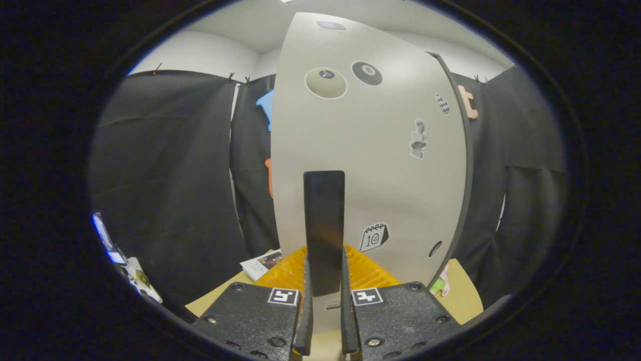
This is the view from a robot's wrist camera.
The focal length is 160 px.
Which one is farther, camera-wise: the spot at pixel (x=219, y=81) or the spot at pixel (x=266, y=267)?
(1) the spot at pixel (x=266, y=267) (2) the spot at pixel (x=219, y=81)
2
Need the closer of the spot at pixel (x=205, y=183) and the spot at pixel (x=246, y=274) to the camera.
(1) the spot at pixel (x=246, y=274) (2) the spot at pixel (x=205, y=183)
1
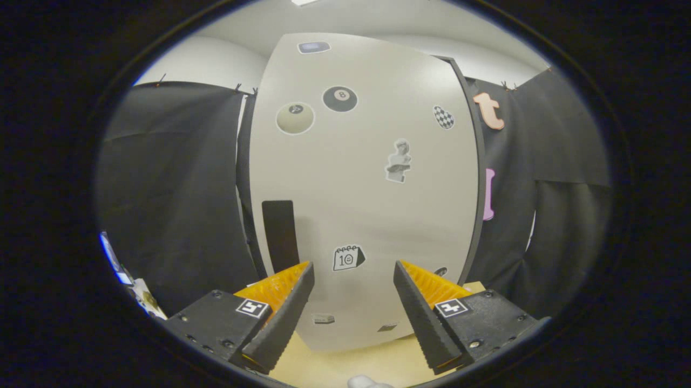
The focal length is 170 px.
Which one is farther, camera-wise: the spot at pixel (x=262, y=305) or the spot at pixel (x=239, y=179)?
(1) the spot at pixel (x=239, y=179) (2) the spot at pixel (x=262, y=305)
1
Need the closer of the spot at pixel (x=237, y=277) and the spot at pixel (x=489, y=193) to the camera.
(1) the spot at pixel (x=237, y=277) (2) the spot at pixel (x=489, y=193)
2
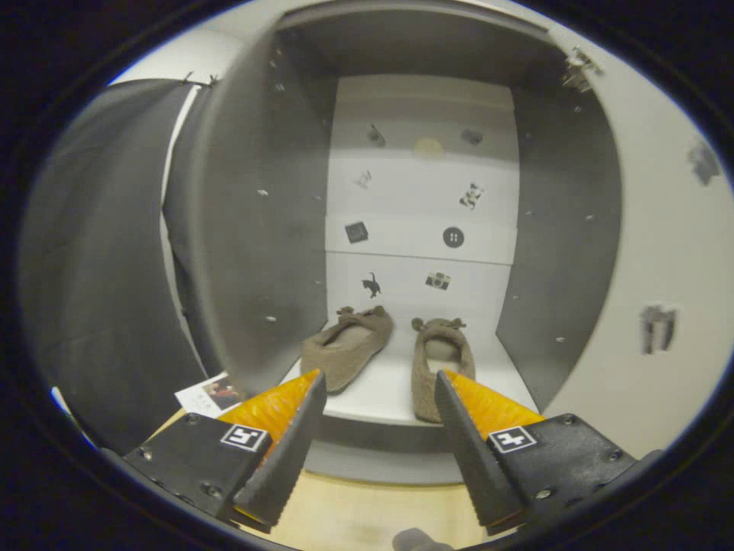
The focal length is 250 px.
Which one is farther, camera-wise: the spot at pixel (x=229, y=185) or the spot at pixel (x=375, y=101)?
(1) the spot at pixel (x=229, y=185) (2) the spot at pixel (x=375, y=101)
2
